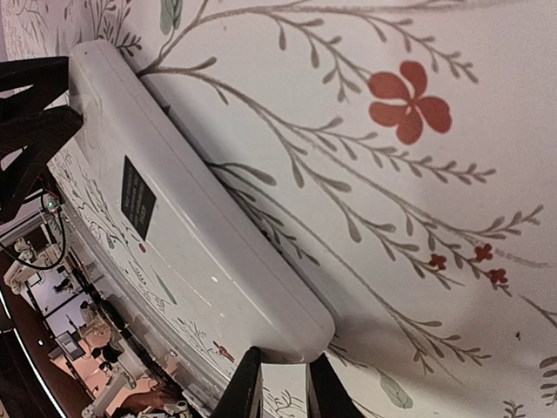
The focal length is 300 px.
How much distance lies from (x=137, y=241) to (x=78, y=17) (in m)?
0.136

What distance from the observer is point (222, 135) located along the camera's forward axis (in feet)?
0.250

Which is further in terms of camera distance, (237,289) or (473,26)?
(237,289)

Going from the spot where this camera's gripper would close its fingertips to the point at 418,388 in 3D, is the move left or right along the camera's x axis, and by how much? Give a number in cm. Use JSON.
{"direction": "right", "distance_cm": 4.4}

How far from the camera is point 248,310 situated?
7.8 centimetres

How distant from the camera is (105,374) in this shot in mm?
2752

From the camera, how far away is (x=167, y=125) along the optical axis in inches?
3.17

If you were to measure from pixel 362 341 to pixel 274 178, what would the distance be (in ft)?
0.184

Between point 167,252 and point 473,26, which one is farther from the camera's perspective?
point 167,252

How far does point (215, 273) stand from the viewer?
0.078 m

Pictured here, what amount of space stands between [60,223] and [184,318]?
0.455 meters

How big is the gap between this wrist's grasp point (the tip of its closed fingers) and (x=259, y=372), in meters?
0.016

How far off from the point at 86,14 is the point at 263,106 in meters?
0.108

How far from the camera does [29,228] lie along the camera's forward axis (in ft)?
1.966

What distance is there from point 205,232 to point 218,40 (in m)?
0.047

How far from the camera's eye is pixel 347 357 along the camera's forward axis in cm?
9.2

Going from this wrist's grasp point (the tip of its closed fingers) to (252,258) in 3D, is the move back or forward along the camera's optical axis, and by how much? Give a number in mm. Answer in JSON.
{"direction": "back", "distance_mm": 17}

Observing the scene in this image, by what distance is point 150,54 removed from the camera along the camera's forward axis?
0.258 ft

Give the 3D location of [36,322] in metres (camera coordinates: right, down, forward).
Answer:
(-3.248, 1.535, 2.817)

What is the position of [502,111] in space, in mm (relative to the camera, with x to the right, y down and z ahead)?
(34, -14, 35)

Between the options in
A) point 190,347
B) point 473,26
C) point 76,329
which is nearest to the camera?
point 473,26

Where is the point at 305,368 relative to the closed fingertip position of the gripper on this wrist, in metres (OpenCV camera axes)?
(0.010, 0.018, 0.023)

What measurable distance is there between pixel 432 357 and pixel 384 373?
0.023 m

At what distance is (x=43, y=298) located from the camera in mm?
2863

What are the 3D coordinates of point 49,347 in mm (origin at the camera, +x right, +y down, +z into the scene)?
(-3017, 1836, 2760)

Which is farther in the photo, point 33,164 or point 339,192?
point 33,164

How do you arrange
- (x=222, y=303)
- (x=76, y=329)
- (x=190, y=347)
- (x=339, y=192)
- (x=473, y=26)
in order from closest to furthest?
(x=473, y=26) → (x=339, y=192) → (x=222, y=303) → (x=190, y=347) → (x=76, y=329)
